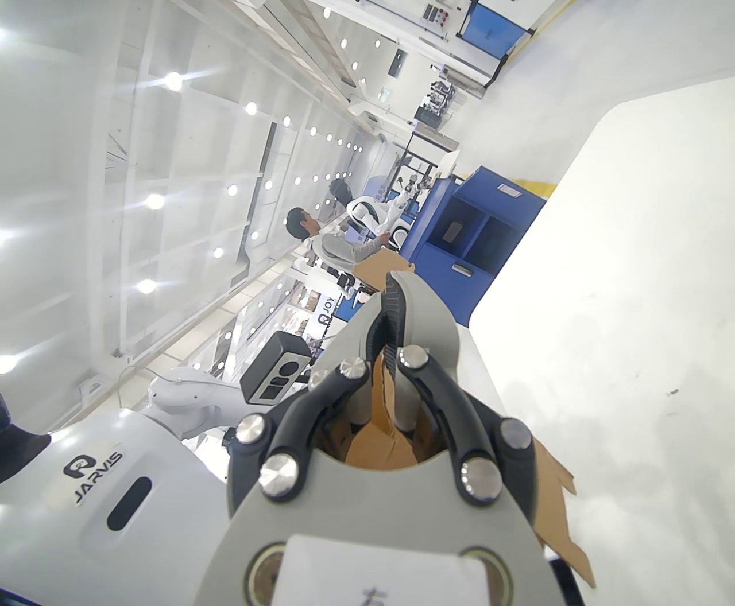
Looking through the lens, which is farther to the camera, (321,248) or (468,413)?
(321,248)

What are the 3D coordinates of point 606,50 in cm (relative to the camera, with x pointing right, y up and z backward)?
(173.5, 183.3, -195.3)

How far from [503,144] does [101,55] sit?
4454mm

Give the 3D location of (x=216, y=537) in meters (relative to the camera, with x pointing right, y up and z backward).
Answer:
(-0.227, -0.346, -0.350)

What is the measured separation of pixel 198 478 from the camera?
0.395m

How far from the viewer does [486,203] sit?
116.5 cm

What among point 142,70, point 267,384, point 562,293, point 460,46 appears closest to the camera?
point 267,384

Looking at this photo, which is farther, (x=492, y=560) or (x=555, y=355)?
(x=555, y=355)

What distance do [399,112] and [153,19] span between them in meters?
4.911

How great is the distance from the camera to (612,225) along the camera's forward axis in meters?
0.435

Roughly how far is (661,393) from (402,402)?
348mm

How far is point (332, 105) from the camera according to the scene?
255.56 inches

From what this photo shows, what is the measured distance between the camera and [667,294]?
1.027ft

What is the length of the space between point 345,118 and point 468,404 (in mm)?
7851

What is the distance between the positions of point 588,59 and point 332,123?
18.644 feet

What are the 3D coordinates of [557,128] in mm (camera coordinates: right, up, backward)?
(1451, 1316, -2196)

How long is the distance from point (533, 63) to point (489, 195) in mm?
3814

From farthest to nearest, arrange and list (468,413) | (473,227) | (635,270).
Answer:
(473,227) > (635,270) > (468,413)

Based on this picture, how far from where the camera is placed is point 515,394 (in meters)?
0.473

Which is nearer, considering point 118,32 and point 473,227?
point 473,227

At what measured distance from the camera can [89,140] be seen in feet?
8.516

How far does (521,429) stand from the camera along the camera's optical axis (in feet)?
0.234

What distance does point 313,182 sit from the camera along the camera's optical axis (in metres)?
6.774
